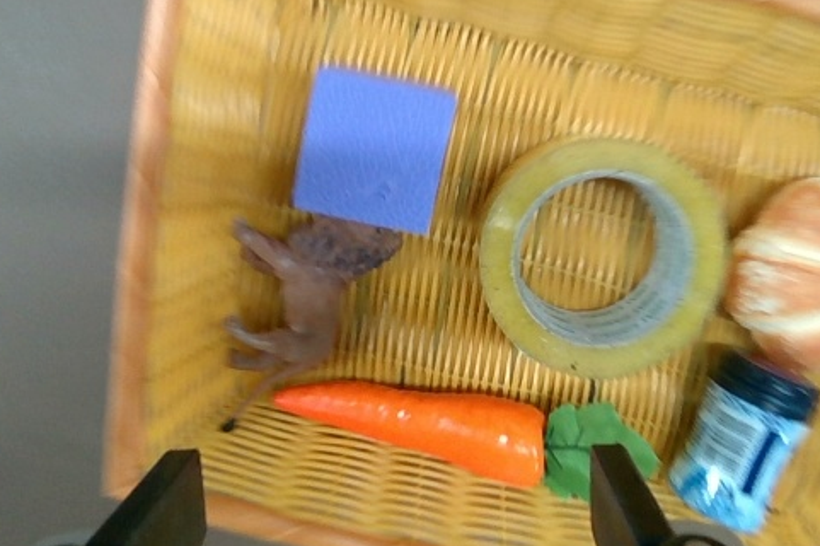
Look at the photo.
<question>Not the pixel distance, the real one: how far is the small blue jar located at (x=740, y=439) from the brown toy animal located at (x=302, y=290)?</question>
<answer>22.3 cm</answer>
<question>How long is the small blue jar from one end to the other?</question>
<answer>7.8 cm</answer>
